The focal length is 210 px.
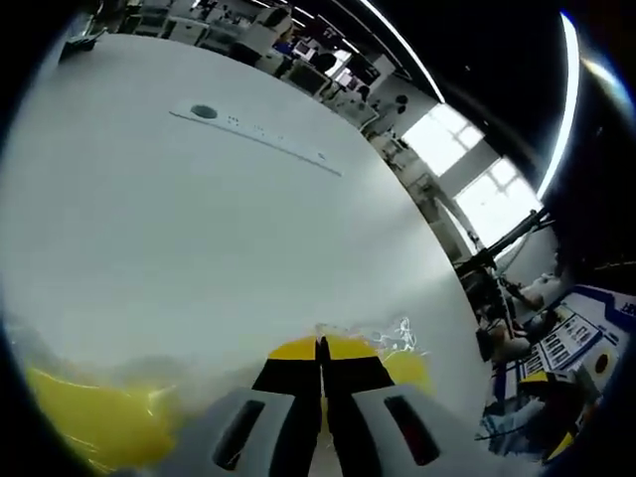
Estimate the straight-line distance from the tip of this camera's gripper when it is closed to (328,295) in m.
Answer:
0.054

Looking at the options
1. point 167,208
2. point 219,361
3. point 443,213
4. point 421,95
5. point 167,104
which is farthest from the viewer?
point 421,95

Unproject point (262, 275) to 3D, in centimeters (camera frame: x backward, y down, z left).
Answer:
(-14.7, 2.6, 4.3)

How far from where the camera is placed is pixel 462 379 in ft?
0.800

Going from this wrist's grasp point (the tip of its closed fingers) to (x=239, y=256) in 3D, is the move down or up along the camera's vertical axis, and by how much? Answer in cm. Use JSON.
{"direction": "up", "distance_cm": 3.8}

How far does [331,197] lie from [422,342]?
9.25 inches

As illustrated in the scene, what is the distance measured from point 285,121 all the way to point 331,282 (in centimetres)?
33.4

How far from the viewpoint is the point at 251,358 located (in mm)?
105

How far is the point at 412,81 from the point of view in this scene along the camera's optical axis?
4.401 meters

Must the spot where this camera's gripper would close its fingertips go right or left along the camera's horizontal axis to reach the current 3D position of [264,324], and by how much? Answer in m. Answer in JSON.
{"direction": "left", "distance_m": 0.034}

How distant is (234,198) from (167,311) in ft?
0.369

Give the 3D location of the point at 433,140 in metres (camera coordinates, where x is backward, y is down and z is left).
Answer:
(-4.269, -2.444, -2.778)

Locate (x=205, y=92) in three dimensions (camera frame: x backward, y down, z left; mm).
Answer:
(-244, -241, 192)

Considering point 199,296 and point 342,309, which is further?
point 342,309

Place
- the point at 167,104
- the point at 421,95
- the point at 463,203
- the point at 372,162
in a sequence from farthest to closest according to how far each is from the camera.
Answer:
1. the point at 421,95
2. the point at 463,203
3. the point at 372,162
4. the point at 167,104

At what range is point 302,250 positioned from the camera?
189mm

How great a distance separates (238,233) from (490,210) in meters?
4.909

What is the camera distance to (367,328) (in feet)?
0.598

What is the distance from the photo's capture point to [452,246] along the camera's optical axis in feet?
7.263

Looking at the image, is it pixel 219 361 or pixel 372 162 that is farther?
pixel 372 162

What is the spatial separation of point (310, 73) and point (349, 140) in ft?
5.959

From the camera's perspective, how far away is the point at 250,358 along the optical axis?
0.105 meters

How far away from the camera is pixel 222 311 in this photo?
0.112 m

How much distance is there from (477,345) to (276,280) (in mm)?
557

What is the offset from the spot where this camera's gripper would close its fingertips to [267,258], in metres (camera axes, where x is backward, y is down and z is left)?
(-0.035, -0.035, 0.039)

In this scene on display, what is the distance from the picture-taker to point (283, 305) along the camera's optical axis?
0.470 ft

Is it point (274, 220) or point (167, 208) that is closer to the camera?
point (167, 208)
